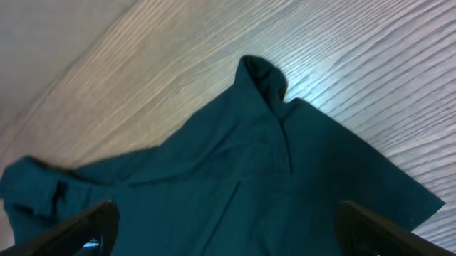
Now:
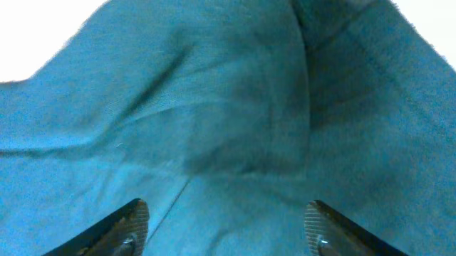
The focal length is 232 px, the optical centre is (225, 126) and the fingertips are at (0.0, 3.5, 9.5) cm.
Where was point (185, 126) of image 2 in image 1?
[235, 158]
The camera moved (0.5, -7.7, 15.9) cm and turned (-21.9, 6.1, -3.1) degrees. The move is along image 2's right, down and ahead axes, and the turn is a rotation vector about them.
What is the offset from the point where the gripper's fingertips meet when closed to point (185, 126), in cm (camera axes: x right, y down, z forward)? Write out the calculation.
In image 1: (235, 158)
Lens distortion: small
With the camera's turn undone = (235, 158) rotated by (21.9, -6.1, 3.1) degrees = (211, 68)
Parallax in y = 68 - 126 = -58 px
Pixels from centre = 68 - 126 = -58 px
Depth = (focal length * move down - pixels from centre * move ahead) / parallax = (232 * (-7.7) - (-58) * 15.9) / (-58) = (-1786.4 - (-922.2)) / (-58) = -864.2 / (-58) = 14.9 cm
Right of the camera = (x - centre x) * depth / focal length = (185 - 225) * 14.9 / 232 = -2.6 cm
Down from the camera = (y - centre y) * depth / focal length = (126 - 126) * 14.9 / 232 = 0.0 cm
From the fingertips = (right, down, depth) - fingertips = (-2.6, 0.0, 14.9) - (0.0, 3.5, 9.5) = (-2.6, -3.5, 5.4) cm
Between the fingers? no
